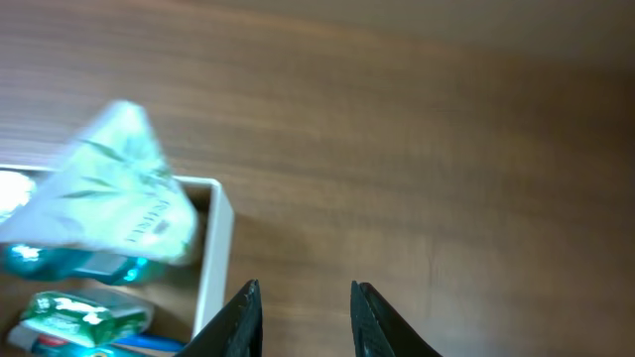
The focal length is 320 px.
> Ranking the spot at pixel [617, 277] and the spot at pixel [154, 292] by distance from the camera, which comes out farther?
The spot at pixel [617, 277].
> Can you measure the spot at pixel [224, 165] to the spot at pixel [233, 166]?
About 1.0 centimeters.
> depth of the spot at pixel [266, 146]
About 37.6 centimeters.
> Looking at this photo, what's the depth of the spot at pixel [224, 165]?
About 36.2 centimeters.
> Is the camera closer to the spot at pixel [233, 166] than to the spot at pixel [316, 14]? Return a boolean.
True
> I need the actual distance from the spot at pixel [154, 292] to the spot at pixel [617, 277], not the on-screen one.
About 50.8 centimeters.
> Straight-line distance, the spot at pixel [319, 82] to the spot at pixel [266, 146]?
About 11.4 centimeters.
